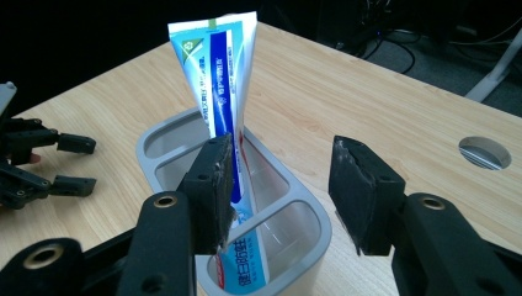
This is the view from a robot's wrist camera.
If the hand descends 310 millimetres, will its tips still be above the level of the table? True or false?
False.

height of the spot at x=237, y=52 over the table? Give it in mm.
168 millimetres.

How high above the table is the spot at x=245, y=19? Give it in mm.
180 millimetres.

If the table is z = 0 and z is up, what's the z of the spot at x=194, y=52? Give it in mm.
168 millimetres.

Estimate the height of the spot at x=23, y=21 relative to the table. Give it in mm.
69 millimetres.

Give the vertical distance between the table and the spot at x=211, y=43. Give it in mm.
171 millimetres.

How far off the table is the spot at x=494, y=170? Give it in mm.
0 millimetres.

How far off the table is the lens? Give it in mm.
254 millimetres.

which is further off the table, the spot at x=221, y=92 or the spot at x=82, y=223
The spot at x=221, y=92.

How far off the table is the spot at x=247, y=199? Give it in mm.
110 millimetres.

